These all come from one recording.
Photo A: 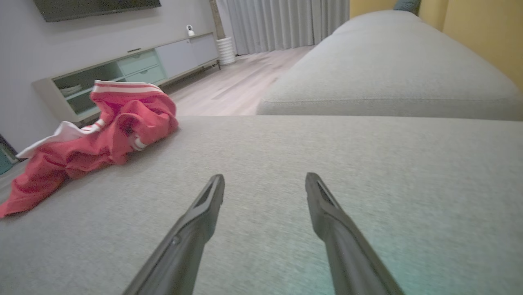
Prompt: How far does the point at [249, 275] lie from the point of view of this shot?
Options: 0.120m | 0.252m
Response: 0.120m

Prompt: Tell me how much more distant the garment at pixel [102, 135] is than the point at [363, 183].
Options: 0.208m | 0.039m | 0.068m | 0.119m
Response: 0.119m

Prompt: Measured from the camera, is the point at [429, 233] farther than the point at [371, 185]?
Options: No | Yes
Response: No

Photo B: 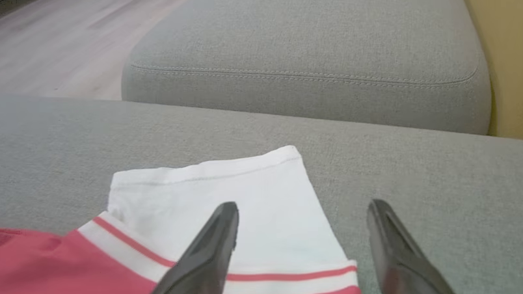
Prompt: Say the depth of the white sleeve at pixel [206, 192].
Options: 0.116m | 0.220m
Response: 0.220m

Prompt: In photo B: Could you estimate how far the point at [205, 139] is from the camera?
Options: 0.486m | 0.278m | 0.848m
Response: 0.278m

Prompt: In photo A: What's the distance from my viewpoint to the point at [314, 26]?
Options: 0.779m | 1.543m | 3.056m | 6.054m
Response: 3.056m

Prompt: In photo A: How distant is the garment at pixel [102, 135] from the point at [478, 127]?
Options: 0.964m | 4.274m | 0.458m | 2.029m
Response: 0.458m

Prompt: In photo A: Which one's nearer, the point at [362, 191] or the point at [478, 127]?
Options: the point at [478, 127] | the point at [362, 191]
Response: the point at [362, 191]

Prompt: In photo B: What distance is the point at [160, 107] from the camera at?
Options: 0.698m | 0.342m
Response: 0.342m

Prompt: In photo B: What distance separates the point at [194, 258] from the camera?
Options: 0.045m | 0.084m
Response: 0.084m

